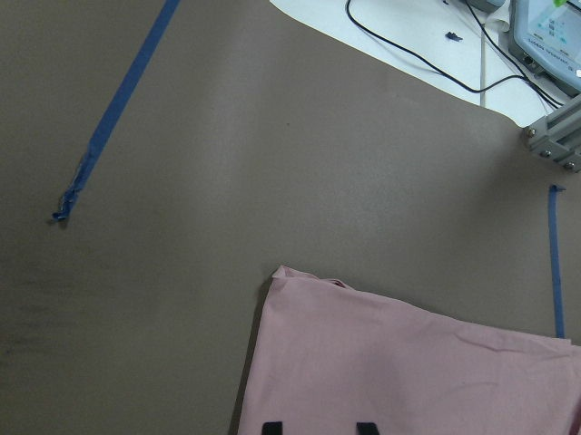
- Camera distance of the spot at (76, 129)?
- That's 11.0 inches.
- What is the Euclidean distance between the spot at (20, 83) and the spot at (76, 129)?
- ~1.9 inches
- How far back from the lens is the spot at (240, 187)?
- 12.1 inches or so.
